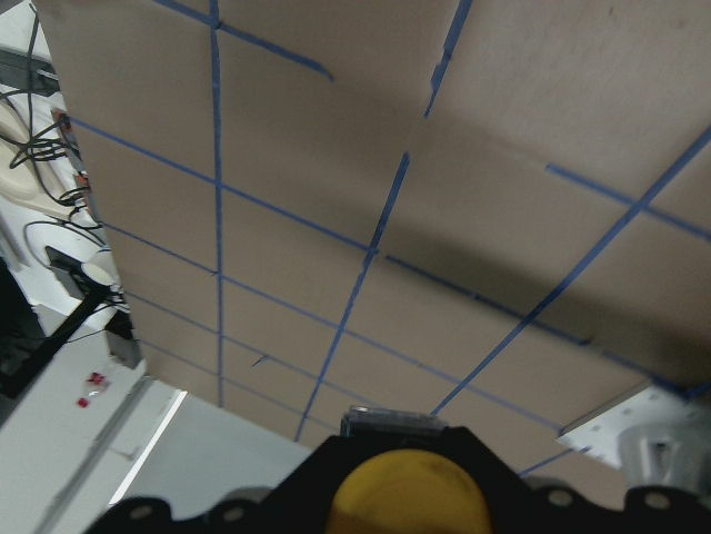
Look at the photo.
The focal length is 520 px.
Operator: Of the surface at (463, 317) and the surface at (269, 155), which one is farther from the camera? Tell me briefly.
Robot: The surface at (463, 317) is more distant.
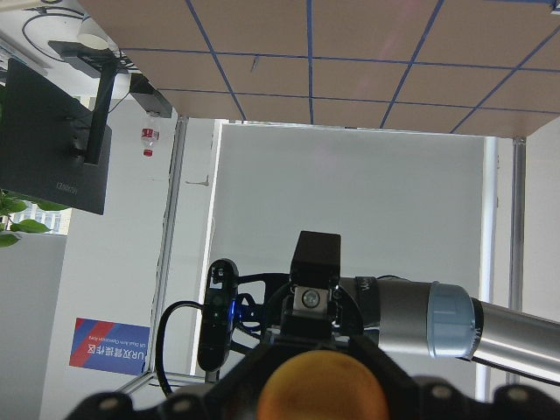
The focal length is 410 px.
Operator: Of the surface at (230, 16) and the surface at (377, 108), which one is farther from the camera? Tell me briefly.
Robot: The surface at (377, 108) is more distant.
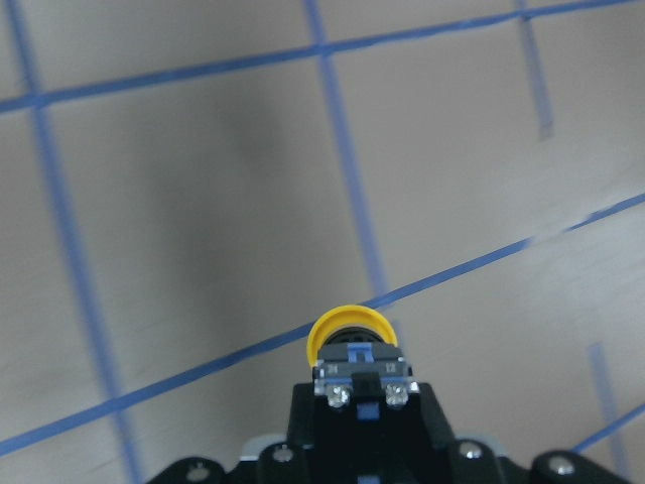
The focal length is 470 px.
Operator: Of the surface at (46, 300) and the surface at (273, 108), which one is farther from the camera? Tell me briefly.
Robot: The surface at (273, 108) is more distant.
